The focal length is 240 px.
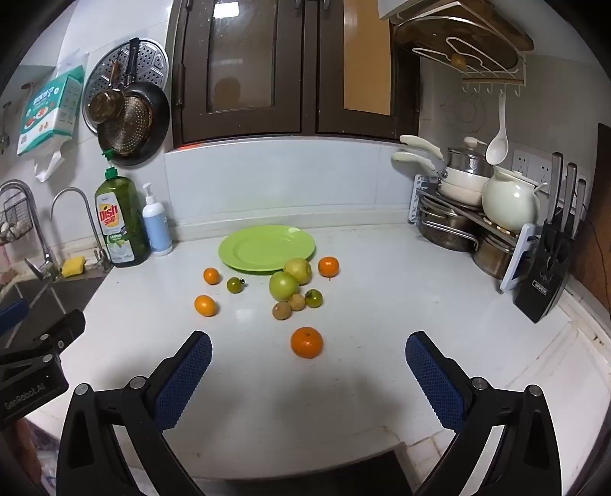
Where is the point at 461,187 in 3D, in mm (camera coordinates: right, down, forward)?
(397, -193, 496)

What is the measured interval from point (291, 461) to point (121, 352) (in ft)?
0.969

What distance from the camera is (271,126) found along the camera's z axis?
565mm

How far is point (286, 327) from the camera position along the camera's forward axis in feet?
1.120

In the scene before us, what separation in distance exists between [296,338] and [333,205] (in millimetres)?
460

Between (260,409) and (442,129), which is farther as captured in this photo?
(442,129)

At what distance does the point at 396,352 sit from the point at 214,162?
0.568 metres

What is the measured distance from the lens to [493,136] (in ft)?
1.493

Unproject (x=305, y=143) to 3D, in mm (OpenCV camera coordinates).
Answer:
(-9, -305, 549)

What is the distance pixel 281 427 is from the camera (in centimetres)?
20.8

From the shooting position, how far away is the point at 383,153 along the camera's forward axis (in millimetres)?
603

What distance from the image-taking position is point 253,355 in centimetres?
29.4

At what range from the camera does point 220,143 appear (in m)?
0.515

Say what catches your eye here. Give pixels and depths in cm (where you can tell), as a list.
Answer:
- pot rack (469, 213): 47.2 cm
- knife block (546, 267)
- green plate (267, 248): 54.2 cm

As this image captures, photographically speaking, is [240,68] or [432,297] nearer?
[432,297]

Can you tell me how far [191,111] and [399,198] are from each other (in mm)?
673

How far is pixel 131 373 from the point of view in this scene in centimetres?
23.6

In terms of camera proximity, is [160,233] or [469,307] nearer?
[469,307]
